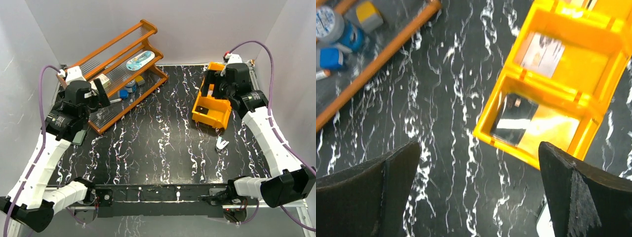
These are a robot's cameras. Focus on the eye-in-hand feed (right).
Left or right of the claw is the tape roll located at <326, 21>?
left
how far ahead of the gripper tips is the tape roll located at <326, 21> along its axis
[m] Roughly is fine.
0.33
